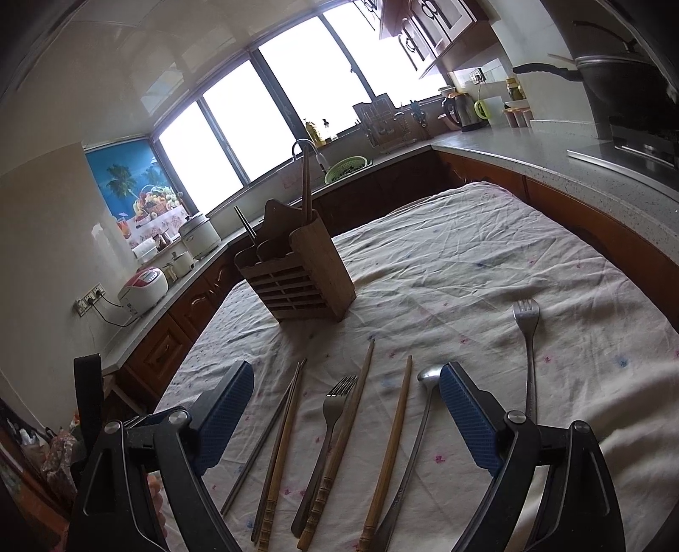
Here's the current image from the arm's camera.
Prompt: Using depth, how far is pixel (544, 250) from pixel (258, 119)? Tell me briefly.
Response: distance from pixel (544, 250) to pixel (258, 119) is roughly 2.353 meters

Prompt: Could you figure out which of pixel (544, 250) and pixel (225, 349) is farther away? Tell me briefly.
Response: Of pixel (544, 250) and pixel (225, 349), the one with the larger depth is pixel (225, 349).

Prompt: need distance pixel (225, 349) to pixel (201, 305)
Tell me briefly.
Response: Measured in 3D, the distance from pixel (225, 349) to pixel (201, 305) is 1.020 meters.

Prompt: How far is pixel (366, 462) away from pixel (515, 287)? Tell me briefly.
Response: The real-world distance between pixel (366, 462) and pixel (515, 287) is approximately 0.233 meters.

